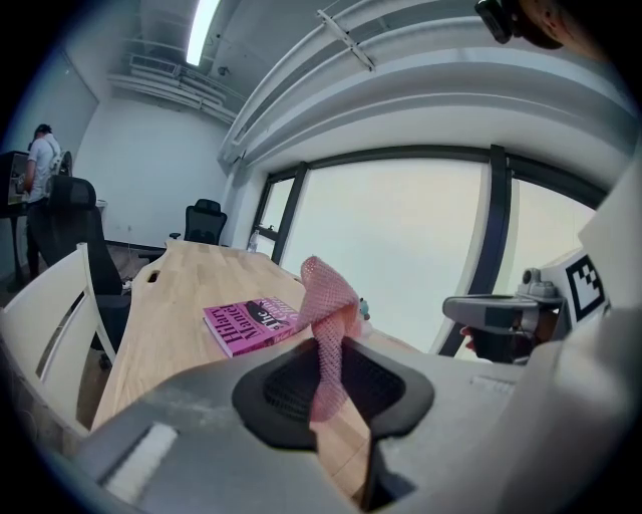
Which sits further from the lens, the point at [363, 180] or the point at [221, 150]? Answer in a sentence. -> The point at [221, 150] is farther.
Does the point at [409, 257] lie farther from the camera than the point at [245, 204]? -> nope
Report the depth value at the point at [243, 155]. I need it in meters. Answer in a sentence. -> That's 2.12 m.
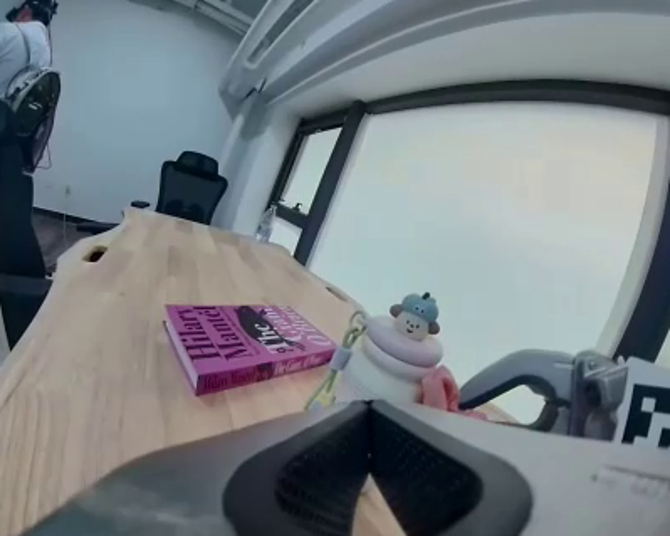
Which sits further from the lens, the point at [425, 368] or the point at [365, 133]? Answer in a sentence. -> The point at [365, 133] is farther.
Does the point at [252, 138] lie farther from the camera than the point at [417, 83]? -> yep
Report the depth value at the point at [588, 268]. I need it in meters. Answer in a sentence. -> That's 0.54 m.
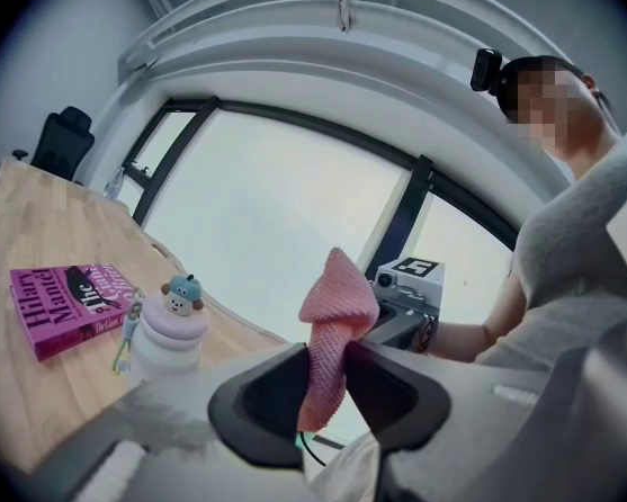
Which sits further from the lens, the point at [307, 373] or the point at [427, 152]? Answer in a sentence. -> The point at [427, 152] is farther.
Does the point at [324, 344] lie farther from the camera than the point at [198, 190]? -> nope
Report the depth value at the point at [381, 176]. I need it in meters. Answer in a sentence. -> That's 0.87 m.
